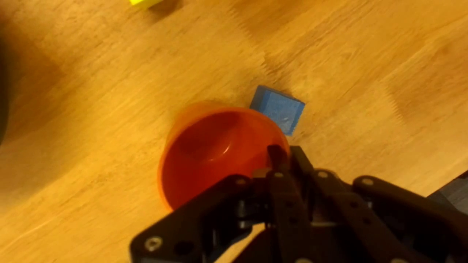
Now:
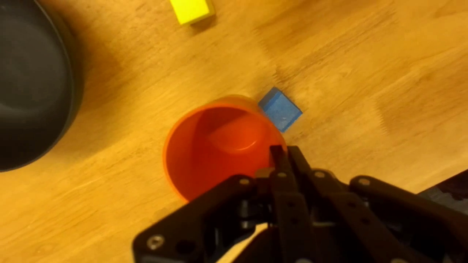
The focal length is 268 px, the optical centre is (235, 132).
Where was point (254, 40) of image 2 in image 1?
[234, 22]
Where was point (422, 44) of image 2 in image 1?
[435, 11]
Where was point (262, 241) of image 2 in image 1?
on the gripper
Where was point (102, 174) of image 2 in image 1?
[57, 213]
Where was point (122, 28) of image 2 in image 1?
[56, 19]
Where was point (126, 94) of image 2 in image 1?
[74, 107]
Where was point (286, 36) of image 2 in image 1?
[273, 14]
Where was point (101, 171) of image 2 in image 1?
[54, 210]
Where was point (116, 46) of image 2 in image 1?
[52, 45]
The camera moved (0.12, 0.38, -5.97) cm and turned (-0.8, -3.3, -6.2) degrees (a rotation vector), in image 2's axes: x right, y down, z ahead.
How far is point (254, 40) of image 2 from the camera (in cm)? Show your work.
Match in image 1: (234, 22)
Lens distortion: small
With the camera's turn undone = (234, 22) rotated by (0.8, 3.3, 6.2) degrees = (262, 19)
Parallax in y = 19 - 40 = -21 px
Pixels from centre = 19 - 132 = -113 px
Depth = (focal length * move down - pixels from centre * move ahead) / parallax = (268 * 0.38 - (-113) * (-5.97)) / (-21) = (101.84 - 674.61) / (-21) = -572.77 / (-21) = 27.3 cm
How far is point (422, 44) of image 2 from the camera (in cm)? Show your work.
Match in image 1: (435, 11)
Lens distortion: small
With the camera's turn undone = (435, 11) rotated by (0.8, 3.3, 6.2) degrees = (475, 25)
Parallax in x = 475 - 422 = 53 px
Pixels from centre = 475 - 235 = 240 px
Depth = (focal length * move right - pixels from centre * move ahead) / parallax = (268 * 0.12 - 240 * (-5.97)) / 53 = (32.16 - (-1432.8)) / 53 = 1464.96 / 53 = 27.6 cm
